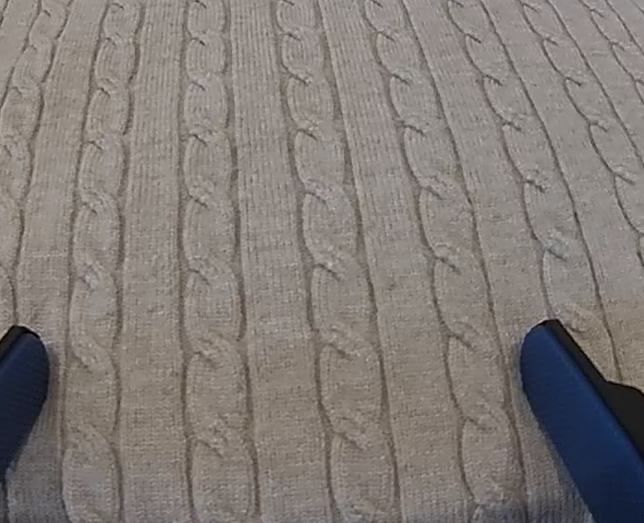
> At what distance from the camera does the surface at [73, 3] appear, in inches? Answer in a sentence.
The surface at [73, 3] lies at roughly 6.3 in from the camera.
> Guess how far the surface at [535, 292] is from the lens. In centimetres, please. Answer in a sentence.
The surface at [535, 292] lies at roughly 12.1 cm from the camera.
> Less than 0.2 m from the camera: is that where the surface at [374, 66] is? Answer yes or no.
yes
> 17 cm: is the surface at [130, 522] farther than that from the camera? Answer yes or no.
no
